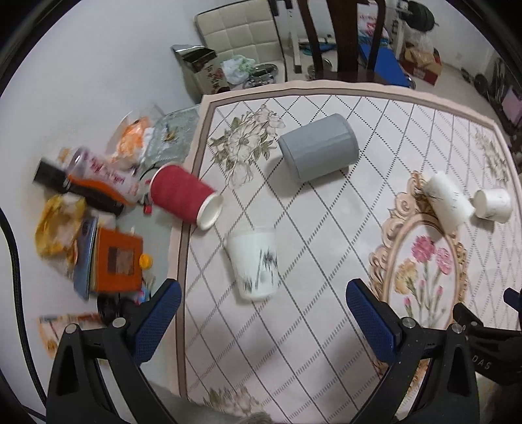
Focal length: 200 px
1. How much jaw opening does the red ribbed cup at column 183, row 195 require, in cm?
about 7.1 cm
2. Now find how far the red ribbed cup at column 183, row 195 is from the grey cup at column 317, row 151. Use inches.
about 8.1 in
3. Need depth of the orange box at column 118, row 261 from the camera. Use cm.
about 30.2 cm
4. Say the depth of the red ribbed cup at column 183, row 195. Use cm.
about 28.8 cm
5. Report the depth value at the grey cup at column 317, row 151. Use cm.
about 25.0 cm
